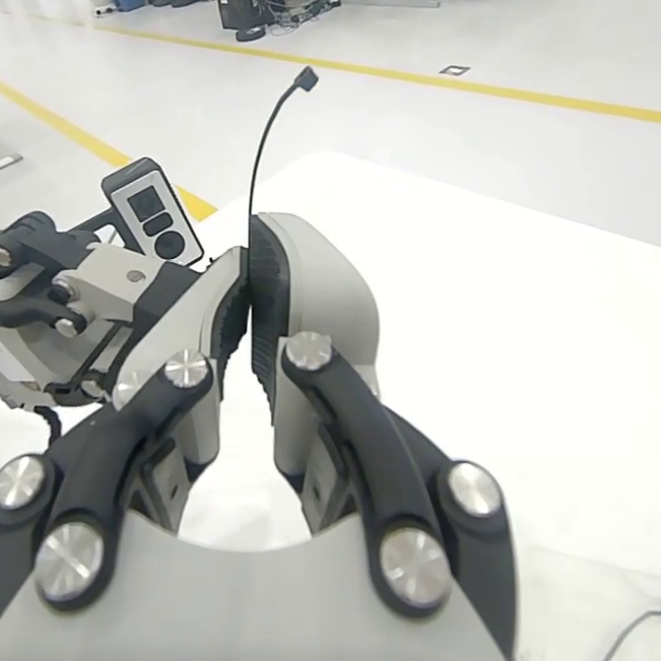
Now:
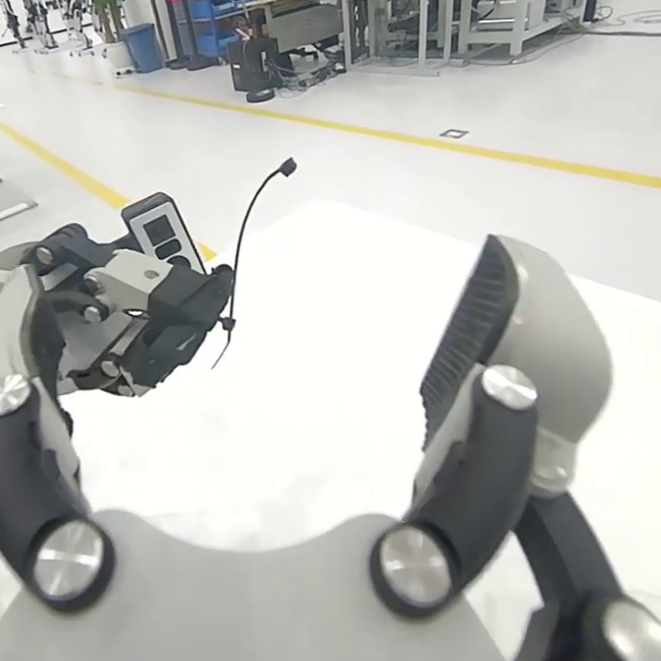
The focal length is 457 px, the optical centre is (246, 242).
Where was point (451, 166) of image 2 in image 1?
[451, 106]
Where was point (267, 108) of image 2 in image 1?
[258, 47]
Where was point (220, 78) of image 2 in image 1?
[207, 15]
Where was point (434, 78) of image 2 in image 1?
[434, 10]
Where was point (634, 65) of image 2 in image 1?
out of view
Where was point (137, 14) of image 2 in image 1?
out of view
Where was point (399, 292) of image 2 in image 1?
[408, 251]
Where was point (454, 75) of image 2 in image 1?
[455, 6]
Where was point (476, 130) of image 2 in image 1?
[479, 66]
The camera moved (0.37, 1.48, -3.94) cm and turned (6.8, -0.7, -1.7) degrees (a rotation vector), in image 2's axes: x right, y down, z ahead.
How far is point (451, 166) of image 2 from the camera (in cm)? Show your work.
In image 1: (451, 106)
Lens distortion: small
With the camera's turn undone = (451, 106) rotated by (-6.8, 0.7, 1.7) degrees = (455, 169)
Disparity in x = 455 - 451 = 4 px, too small to triangulate
Depth ≈ 225.2 cm
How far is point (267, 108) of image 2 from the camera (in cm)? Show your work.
In image 1: (258, 47)
Lens distortion: small
With the camera's turn undone = (258, 47) rotated by (-6.8, 0.7, 1.7) degrees = (268, 109)
Disparity in x = 268 - 267 = 1 px, too small to triangulate
Depth ≈ 357.2 cm
